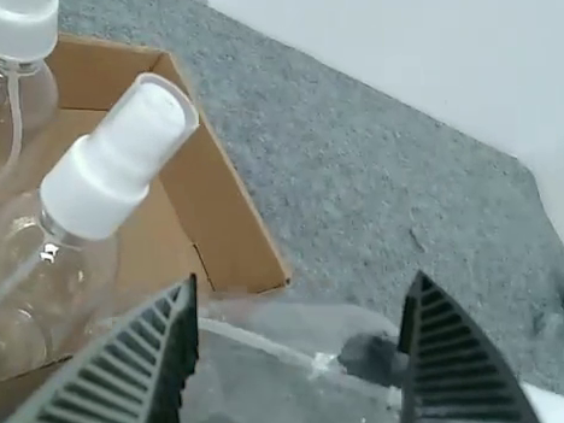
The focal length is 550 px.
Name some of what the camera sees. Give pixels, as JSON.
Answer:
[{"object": "clear bottle", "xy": [278, 365]}, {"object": "capped bottles", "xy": [63, 231]}, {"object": "box", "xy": [231, 221]}]

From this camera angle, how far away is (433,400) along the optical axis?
8.9 cm

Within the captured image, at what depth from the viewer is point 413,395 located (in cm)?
9.1

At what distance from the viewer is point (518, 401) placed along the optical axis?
0.09 meters

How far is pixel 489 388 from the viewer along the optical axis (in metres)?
0.09

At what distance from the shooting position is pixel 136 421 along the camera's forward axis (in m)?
0.08

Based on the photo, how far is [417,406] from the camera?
0.09m
